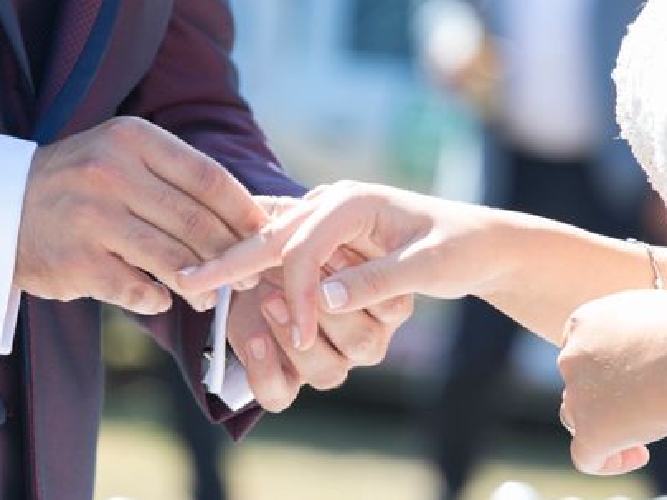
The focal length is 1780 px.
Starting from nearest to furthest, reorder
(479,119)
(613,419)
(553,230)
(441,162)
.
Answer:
(613,419), (553,230), (479,119), (441,162)

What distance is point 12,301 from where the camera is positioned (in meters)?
1.85

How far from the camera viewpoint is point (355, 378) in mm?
7708

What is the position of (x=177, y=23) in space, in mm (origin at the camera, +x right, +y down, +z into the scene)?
(-199, -288, 2262)

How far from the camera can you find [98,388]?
84.5 inches

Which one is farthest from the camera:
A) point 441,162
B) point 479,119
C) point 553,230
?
point 441,162

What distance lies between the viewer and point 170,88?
224 centimetres

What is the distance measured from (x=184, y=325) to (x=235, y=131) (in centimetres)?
26

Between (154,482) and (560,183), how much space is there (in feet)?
6.30

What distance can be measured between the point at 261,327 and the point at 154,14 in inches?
15.7

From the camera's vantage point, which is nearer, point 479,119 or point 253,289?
point 253,289

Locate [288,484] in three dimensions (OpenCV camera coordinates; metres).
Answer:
(-0.17, 0.87, 6.59)

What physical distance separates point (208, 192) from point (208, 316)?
294mm

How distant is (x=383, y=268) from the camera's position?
6.68 feet

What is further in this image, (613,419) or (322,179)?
(322,179)

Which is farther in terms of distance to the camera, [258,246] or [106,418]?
[106,418]

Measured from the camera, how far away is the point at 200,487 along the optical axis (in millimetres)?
5510

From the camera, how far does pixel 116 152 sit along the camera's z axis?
1.81 metres

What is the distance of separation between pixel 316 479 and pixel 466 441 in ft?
3.68

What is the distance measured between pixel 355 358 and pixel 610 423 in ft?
1.64

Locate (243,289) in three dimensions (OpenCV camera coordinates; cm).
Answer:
(-11, 5, 214)

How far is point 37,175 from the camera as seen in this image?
1804mm

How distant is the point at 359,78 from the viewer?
24.7ft
